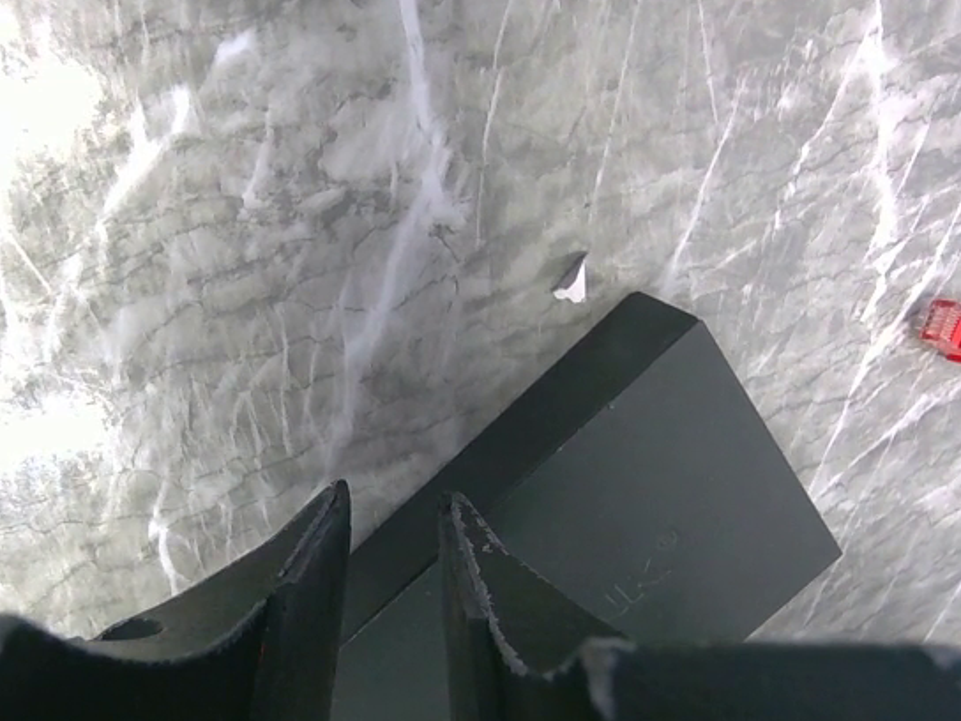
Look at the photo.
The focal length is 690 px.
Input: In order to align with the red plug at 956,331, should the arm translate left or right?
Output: Right
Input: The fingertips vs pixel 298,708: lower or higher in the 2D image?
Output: Higher
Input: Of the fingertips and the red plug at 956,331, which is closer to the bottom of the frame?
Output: The fingertips
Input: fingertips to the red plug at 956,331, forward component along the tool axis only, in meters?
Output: 0.071 m
